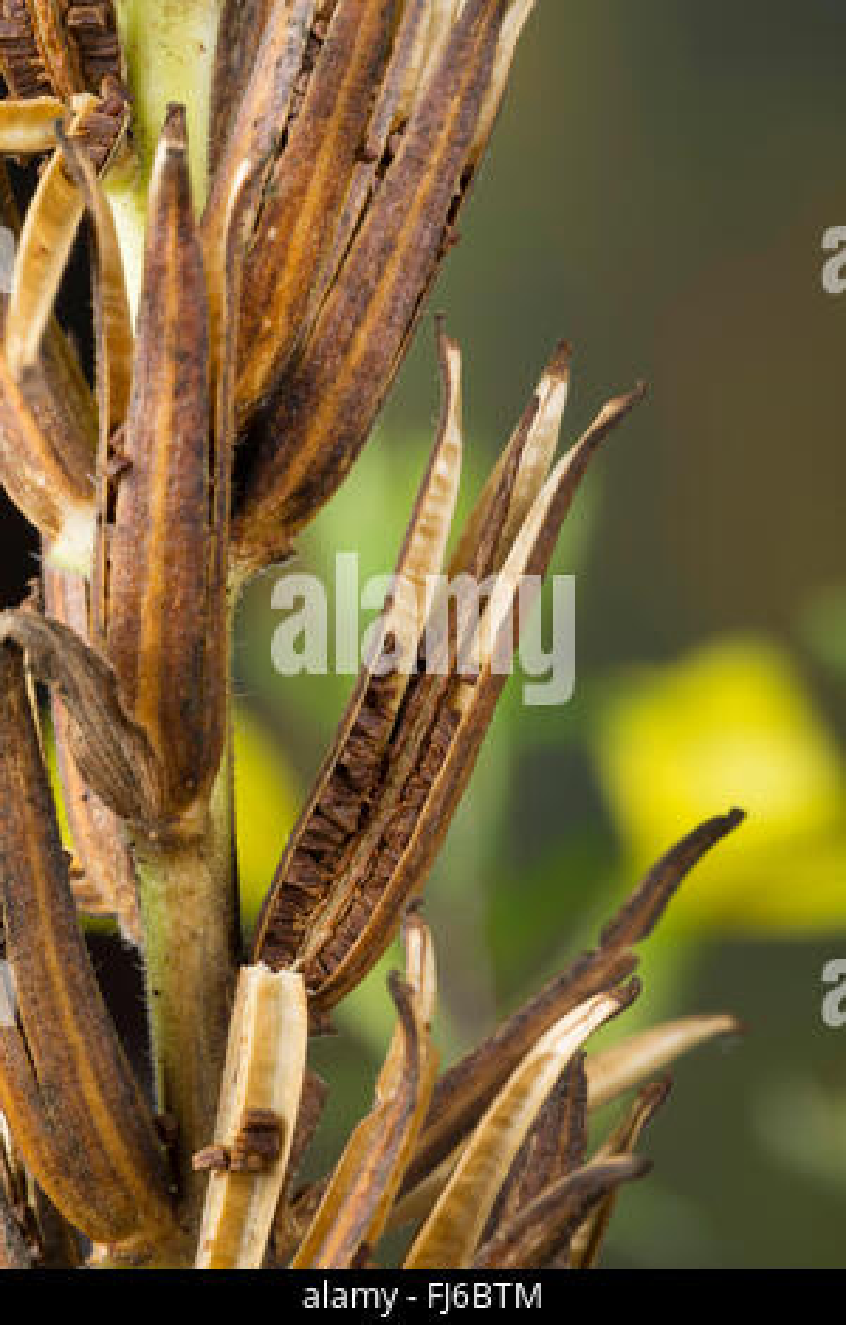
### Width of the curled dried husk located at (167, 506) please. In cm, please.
Looks like 0.5 cm.

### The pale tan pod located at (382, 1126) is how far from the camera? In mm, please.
About 108 mm from the camera.

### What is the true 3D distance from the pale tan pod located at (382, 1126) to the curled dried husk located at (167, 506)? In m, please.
roughly 0.026 m

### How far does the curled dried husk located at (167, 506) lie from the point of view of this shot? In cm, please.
The curled dried husk located at (167, 506) sits about 10.7 cm away.

